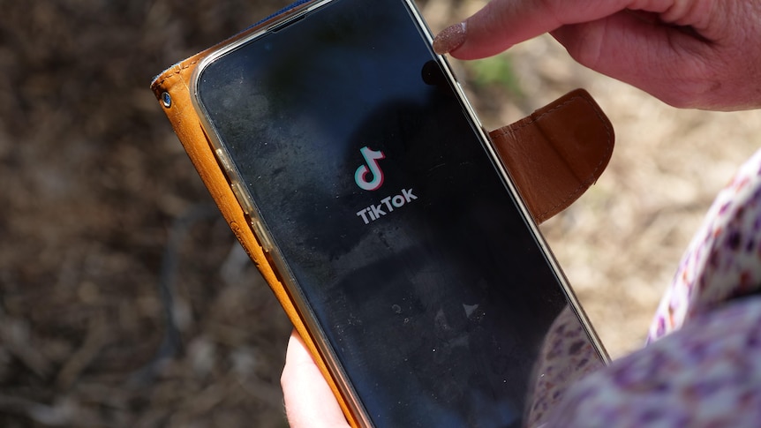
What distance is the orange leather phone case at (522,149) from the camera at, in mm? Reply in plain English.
The z-distance from the camera to the orange leather phone case at (522,149) is 322 millimetres.
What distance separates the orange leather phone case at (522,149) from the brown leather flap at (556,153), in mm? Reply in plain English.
The 3D distance between the orange leather phone case at (522,149) and the brown leather flap at (556,153) comes to 12 millimetres.
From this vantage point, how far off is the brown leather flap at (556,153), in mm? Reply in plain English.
Along the camera's viewing axis, the brown leather flap at (556,153) is 324 millimetres out.
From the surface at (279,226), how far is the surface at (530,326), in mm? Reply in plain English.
distance from the surface at (279,226) to the surface at (530,326) is roughly 83 millimetres
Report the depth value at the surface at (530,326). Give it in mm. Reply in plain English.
The surface at (530,326) lies at roughly 309 millimetres from the camera.
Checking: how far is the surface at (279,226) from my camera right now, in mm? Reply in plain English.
In this image, the depth of the surface at (279,226) is roughly 299 millimetres.
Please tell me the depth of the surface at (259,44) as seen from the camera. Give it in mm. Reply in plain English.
The camera depth at the surface at (259,44) is 299 millimetres.
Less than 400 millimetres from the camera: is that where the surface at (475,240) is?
yes
